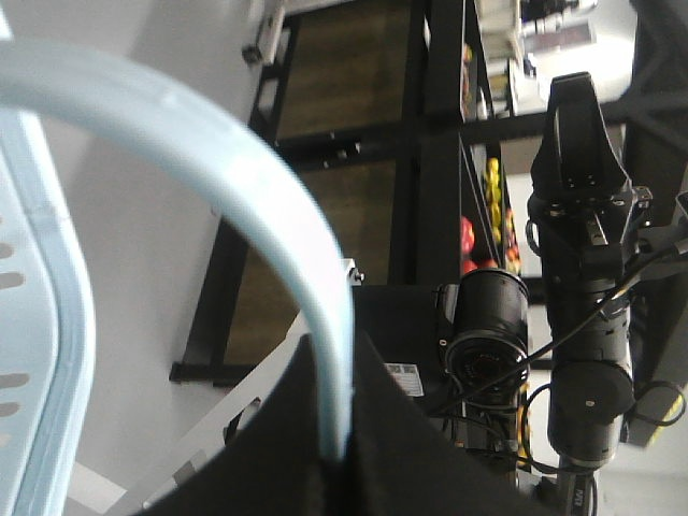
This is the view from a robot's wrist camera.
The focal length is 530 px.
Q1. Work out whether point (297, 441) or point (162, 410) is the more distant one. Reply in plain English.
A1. I think point (162, 410).

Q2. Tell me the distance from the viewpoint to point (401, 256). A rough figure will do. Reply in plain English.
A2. I'd estimate 1461 mm.

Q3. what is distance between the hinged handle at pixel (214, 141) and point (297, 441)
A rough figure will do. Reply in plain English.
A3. Approximately 45 mm.

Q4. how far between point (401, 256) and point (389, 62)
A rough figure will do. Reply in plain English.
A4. They're about 790 mm apart.

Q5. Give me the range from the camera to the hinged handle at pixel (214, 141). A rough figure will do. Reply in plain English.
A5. Maybe 80 mm.

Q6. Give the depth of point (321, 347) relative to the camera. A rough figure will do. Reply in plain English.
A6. It's 89 mm away.

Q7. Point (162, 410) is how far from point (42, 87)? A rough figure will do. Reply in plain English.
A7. About 1541 mm.

